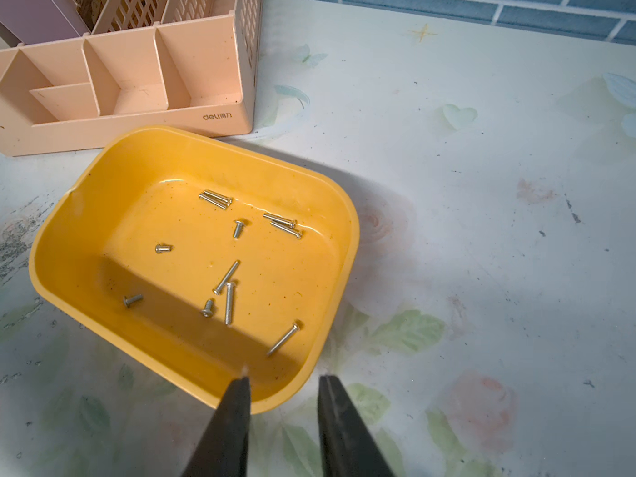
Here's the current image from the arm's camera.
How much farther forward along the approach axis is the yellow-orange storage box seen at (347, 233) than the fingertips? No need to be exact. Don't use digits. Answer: five inches
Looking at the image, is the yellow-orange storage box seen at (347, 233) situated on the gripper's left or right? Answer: right
